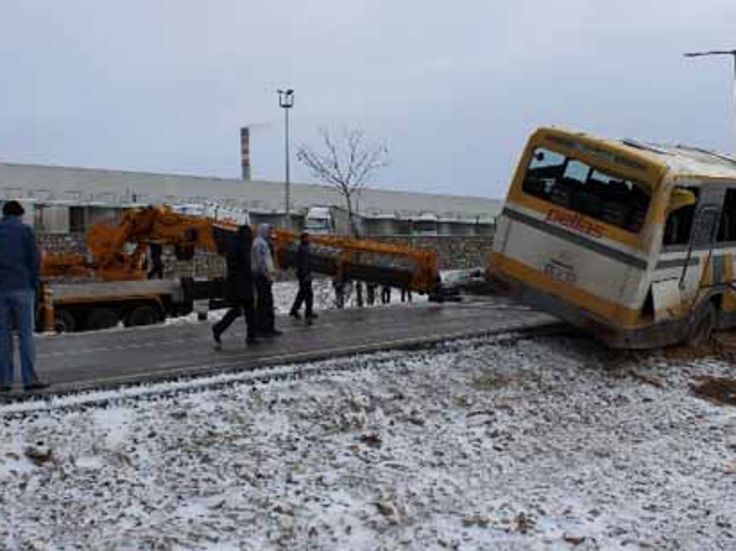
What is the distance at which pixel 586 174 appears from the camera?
41.0 ft

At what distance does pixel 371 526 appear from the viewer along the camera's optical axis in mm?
6582

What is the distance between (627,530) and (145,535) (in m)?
3.83

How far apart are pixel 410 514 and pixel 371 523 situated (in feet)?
1.33

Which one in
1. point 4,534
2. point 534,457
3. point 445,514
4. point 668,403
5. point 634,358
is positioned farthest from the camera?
point 634,358

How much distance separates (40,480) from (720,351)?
1111 centimetres

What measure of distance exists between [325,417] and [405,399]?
4.04ft

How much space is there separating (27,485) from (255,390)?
2.94 meters

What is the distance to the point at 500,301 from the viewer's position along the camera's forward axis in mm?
21226

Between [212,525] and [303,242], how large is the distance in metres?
11.0

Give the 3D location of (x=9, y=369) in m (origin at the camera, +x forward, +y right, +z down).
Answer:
(8.18, -3.35, 0.88)

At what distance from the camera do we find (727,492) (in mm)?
8192

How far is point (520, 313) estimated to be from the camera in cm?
1795

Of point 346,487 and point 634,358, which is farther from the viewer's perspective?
point 634,358

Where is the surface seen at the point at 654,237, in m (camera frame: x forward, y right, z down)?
(11.83, 3.90, -0.52)

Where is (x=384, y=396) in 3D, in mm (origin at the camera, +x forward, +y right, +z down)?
(9435, 175, 1309)

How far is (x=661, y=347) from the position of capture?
45.0 ft

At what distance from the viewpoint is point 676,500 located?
7.88 m

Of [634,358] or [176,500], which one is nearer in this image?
[176,500]

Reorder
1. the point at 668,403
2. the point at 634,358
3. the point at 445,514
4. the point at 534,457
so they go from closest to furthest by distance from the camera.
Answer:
the point at 445,514 → the point at 534,457 → the point at 668,403 → the point at 634,358

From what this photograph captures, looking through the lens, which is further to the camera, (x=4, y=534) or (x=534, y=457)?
(x=534, y=457)

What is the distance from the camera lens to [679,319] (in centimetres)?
1308

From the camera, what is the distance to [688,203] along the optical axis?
40.2ft
